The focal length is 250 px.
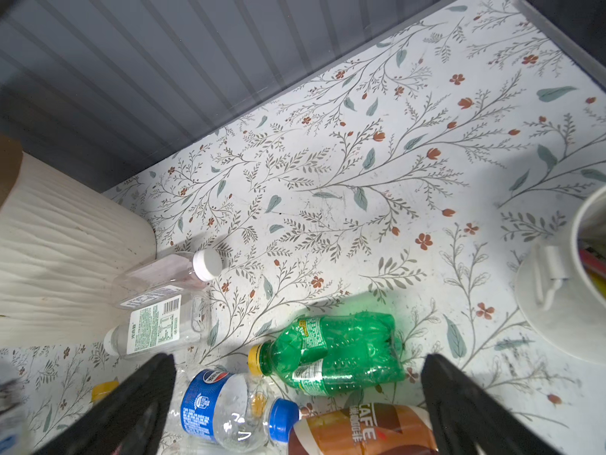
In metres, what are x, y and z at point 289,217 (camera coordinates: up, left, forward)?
(0.014, 0.020, 0.363)

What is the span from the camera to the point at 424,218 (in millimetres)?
288

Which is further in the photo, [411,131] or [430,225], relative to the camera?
[411,131]

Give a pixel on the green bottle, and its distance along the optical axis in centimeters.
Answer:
(335, 354), 23.5 centimeters

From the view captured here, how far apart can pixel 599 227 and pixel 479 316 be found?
4.24 inches

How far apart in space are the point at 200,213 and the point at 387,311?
0.333 m

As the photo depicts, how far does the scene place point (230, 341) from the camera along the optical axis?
0.330m

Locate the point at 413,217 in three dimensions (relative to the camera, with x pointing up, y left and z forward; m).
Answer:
(0.011, -0.127, 0.293)

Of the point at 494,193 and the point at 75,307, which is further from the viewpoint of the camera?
the point at 75,307

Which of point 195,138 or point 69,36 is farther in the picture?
point 195,138

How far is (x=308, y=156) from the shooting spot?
1.274 ft

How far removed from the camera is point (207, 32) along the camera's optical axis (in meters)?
0.390

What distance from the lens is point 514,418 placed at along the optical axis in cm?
6.8

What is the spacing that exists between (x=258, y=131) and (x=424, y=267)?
34.4cm

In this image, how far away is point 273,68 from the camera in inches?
17.83

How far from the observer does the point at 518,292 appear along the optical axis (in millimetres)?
227

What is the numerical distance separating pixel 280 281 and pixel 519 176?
287 mm

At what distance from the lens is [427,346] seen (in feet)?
0.805
